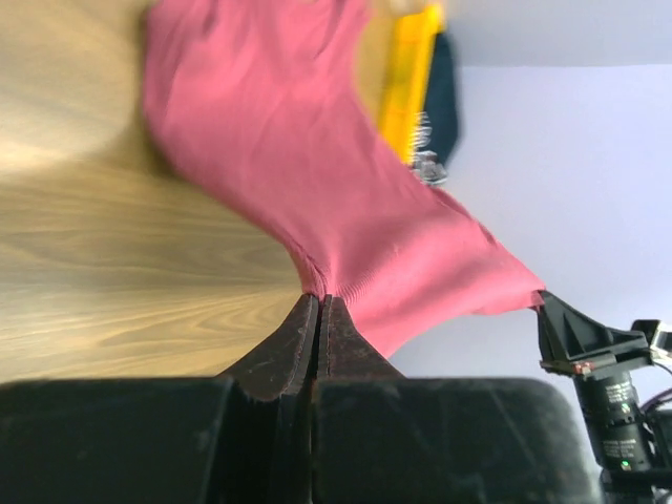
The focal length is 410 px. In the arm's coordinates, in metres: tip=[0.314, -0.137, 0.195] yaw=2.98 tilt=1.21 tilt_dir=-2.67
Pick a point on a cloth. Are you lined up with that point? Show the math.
Cloth: at (255, 114)
Spot straight below the gripper: (20, 246)
Error right in the picture ≈ 0.199 m
Error up in the picture ≈ 0.073 m
Picture right, in the arm's axes = (cos(yaw), sin(yaw)) = (cos(2.98), sin(2.98)) = (-0.987, 0.161)
Picture up, in the arm's axes = (-sin(yaw), cos(yaw)) = (-0.161, -0.987)
Move = error right × picture right + error up × picture up = 0.199 × (-0.987, 0.161) + 0.073 × (-0.161, -0.987) = (-0.208, -0.040) m
New position = tip + move = (0.314, -0.137) + (-0.208, -0.040) = (0.106, -0.177) m
Length of the move = √((-0.208)² + (-0.040)²) = 0.212 m
Lined up (within 0.02 m)? 0.212 ≥ 0.02, so no
